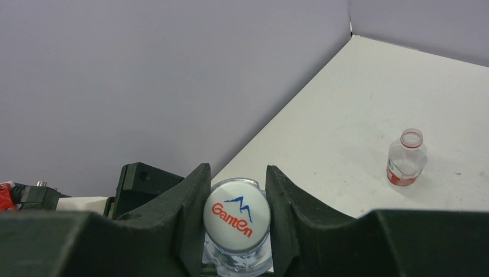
**First claim: the small bottle at (408, 160) is nearer the camera than the white cap at (236, 209). Second claim: the white cap at (236, 209) is nearer the camera than the small bottle at (408, 160). Which is true, the second claim or the first claim?**
The second claim.

**If the white cap at (236, 209) should be pushed toward the small bottle at (408, 160), do the fingers go on its right or left side in the camera image?**
Left.

**Suppose a toy car drives from the small bottle at (408, 160) straight to the photo's right side. Does it have to cross the middle of the photo?**
No.

